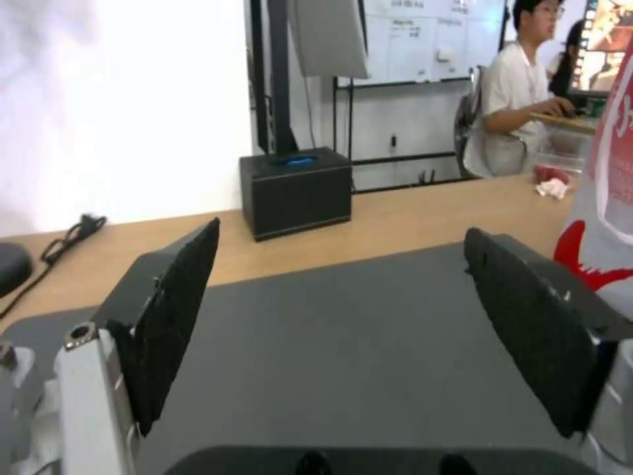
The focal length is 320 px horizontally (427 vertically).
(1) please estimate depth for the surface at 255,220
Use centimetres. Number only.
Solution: 57.8
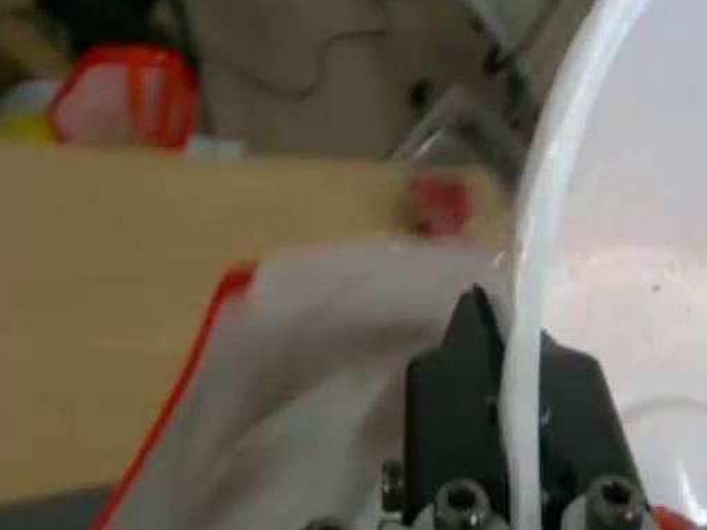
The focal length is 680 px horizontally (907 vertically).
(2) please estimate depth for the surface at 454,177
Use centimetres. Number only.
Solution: 66.6
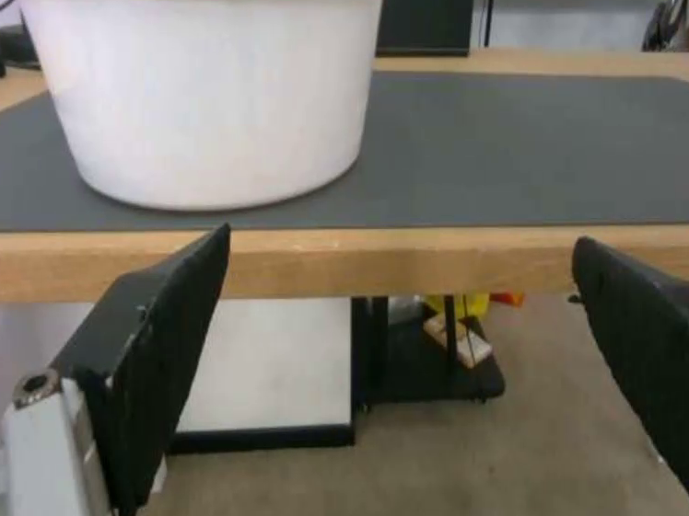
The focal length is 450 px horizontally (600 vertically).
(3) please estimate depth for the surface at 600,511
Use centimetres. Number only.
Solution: 106.3
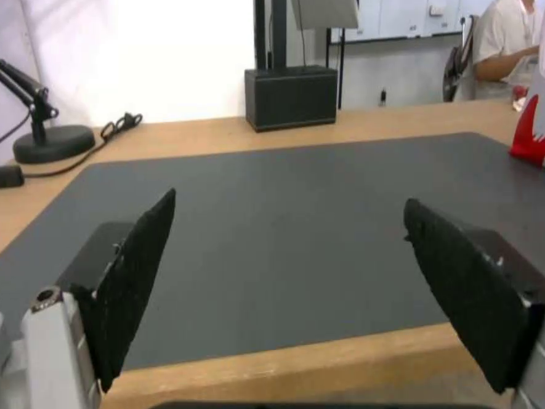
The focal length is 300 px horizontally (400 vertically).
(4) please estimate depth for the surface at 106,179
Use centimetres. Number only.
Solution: 49.5
